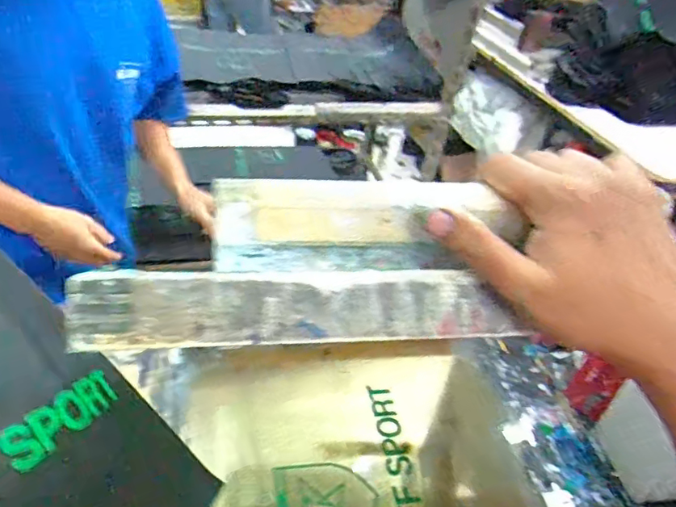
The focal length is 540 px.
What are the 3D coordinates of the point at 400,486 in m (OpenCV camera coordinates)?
(0.069, 0.261, 0.612)

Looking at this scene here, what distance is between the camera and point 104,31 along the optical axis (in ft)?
2.800

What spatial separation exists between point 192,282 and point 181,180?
843 mm

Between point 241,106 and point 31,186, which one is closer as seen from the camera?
point 31,186

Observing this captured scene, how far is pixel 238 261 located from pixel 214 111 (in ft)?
3.390

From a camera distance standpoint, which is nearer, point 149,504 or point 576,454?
point 149,504

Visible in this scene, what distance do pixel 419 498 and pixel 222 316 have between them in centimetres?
44.0

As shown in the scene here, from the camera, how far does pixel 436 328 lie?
0.295m

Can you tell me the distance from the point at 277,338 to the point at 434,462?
43.7 cm

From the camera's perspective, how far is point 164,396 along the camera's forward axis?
0.677 m

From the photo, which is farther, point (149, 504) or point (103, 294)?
point (149, 504)

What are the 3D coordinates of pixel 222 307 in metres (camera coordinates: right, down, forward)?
(-0.058, 0.028, 0.274)

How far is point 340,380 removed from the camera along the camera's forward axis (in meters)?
0.737

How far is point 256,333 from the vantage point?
0.278 metres

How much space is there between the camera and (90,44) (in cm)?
83.6

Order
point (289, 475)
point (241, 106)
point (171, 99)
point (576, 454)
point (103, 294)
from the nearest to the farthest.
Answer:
1. point (103, 294)
2. point (289, 475)
3. point (576, 454)
4. point (171, 99)
5. point (241, 106)

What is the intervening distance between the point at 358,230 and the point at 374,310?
0.046m

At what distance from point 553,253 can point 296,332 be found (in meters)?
0.158

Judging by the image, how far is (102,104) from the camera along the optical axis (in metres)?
0.878

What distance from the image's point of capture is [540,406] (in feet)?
2.362

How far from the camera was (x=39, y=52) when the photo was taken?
0.776m

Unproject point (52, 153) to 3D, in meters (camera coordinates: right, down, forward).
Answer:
(-0.442, -0.154, 0.832)

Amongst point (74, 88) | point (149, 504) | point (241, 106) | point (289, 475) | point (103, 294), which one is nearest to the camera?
point (103, 294)
